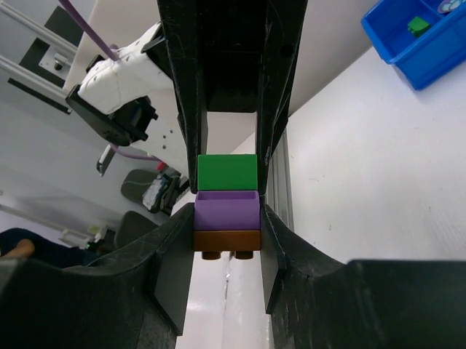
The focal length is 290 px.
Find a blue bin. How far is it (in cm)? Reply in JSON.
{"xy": [426, 57], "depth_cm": 43.7}
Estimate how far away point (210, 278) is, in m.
0.732
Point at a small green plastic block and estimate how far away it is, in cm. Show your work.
Pixel: (220, 172)
Edge pixels: (198, 172), (257, 172)
Span in pixels = 257 - 198 = 59 px
True span ≈ 3.1 cm
Distance from the camera = focal length × true span / span in pixels = 290 × 3.1 / 59 = 15.2 cm
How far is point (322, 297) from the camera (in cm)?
4.6
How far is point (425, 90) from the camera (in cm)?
47.2
